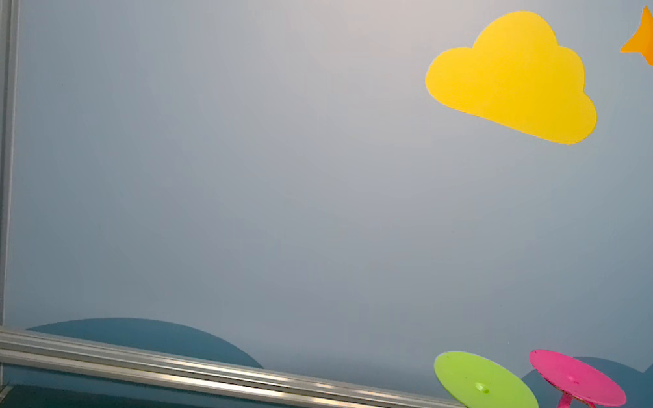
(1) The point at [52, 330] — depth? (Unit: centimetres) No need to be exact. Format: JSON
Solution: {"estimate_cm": 57}
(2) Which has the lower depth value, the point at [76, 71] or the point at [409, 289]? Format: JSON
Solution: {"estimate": "point at [76, 71]"}
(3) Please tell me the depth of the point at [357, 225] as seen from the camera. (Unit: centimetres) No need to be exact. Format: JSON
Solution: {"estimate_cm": 59}
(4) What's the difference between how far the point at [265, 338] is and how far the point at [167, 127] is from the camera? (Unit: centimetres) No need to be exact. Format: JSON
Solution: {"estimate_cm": 9}
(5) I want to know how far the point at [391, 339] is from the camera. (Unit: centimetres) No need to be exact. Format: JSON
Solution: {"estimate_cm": 64}
